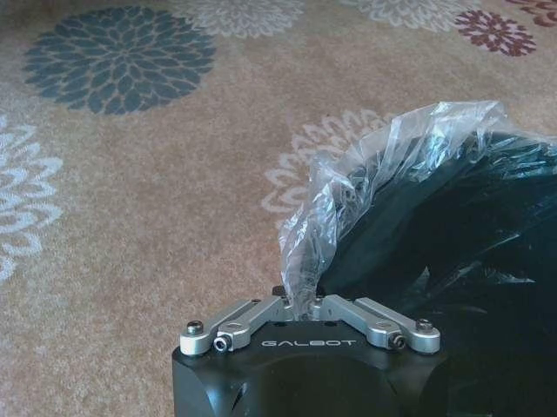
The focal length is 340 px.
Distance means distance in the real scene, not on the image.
point <102, 221> to point <230, 56> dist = 0.45 metres.
distant one of point <124, 311>, point <102, 221> = Point <102, 221>.
point <156, 351> camera distance = 0.41 metres.
depth order point <197, 205> vs point <230, 56> - farther = Point <230, 56>.
point <124, 311> / point <90, 295> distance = 0.05 metres.
point <19, 119> compared to point <90, 295>, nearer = Point <90, 295>.
